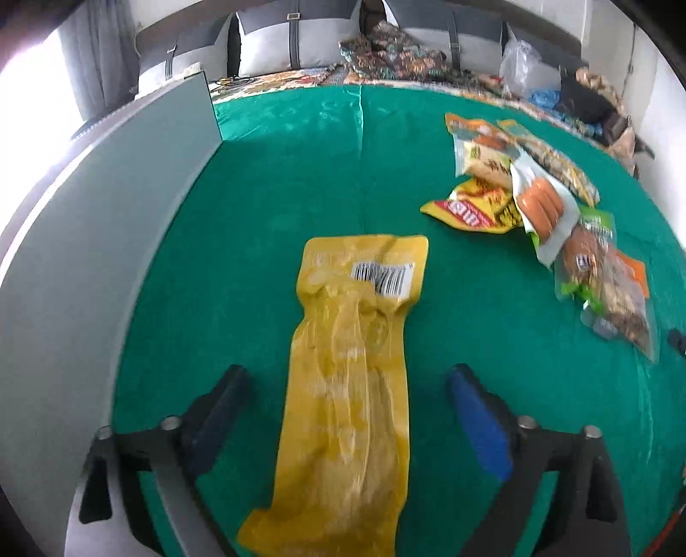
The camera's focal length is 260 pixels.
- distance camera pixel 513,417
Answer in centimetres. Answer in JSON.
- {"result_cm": 6.8}
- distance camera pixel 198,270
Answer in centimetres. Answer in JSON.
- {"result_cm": 15.2}
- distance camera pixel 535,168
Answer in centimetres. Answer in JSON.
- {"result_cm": 15.6}
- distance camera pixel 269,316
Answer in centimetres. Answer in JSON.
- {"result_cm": 13.4}
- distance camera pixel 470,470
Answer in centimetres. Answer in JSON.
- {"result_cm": 9.0}
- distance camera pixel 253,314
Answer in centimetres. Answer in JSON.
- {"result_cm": 13.4}
